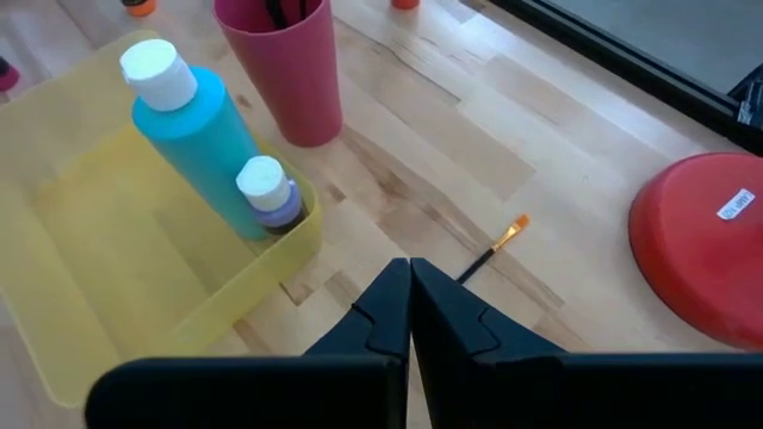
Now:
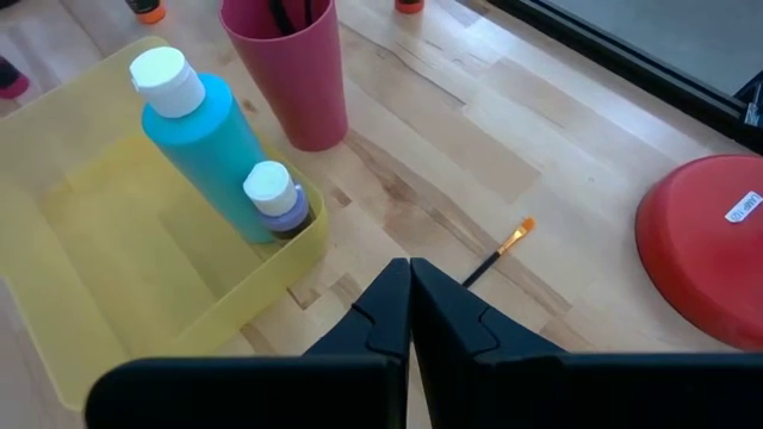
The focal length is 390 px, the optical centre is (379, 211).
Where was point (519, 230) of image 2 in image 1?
[513, 227]
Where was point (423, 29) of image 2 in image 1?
[419, 25]
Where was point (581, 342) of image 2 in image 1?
[574, 339]
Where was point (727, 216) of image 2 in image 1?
[719, 213]
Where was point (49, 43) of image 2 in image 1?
[39, 35]
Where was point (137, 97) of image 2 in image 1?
[128, 89]
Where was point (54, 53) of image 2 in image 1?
[44, 45]
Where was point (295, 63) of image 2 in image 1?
[289, 57]
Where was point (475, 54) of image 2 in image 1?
[471, 50]
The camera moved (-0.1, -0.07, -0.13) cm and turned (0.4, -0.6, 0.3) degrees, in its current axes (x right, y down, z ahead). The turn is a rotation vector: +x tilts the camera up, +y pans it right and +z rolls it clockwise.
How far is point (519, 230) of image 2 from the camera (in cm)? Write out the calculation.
Match in image 1: (513, 227)
Lens distortion: small
Without the rotation = (513, 227) rotated by (-0.4, 0.6, -0.3) degrees = (518, 229)
Parallax in x = 518 - 519 = -1 px, too small to triangulate
Depth ≈ 30.3 cm
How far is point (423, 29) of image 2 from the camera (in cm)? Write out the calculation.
Match in image 1: (419, 25)
Lens distortion: small
Without the rotation = (419, 25) rotated by (-0.4, 0.6, -0.3) degrees = (422, 28)
Parallax in x = 422 - 423 = -1 px, too small to triangulate
Depth ≈ 41.4 cm
